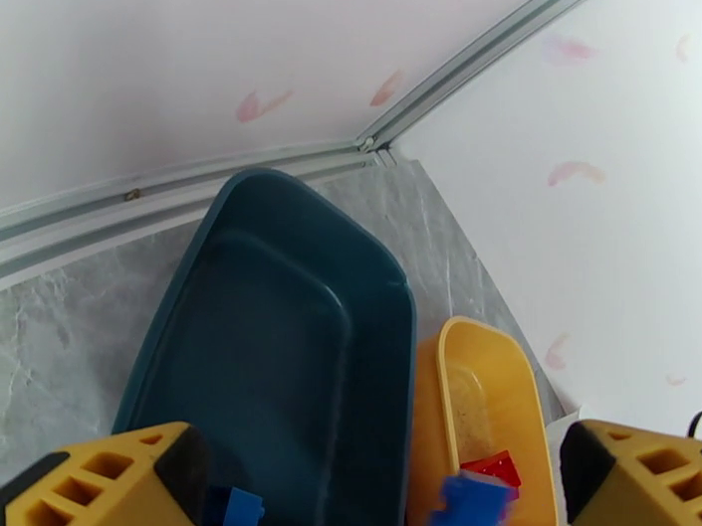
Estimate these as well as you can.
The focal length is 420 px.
Tapping the yellow dish at <478, 400> on its left edge sends it which way, toward the centre or away from the centre of the image?
Answer:
Away from the centre
Turning the photo upside down by flipping it top to bottom, on which side would the yellow dish at <478, 400> appear, left or right?
Answer:
Right
For someone behind the camera facing the same way, is the red lego at <496, 466> on their right-hand side?
Answer:
Yes
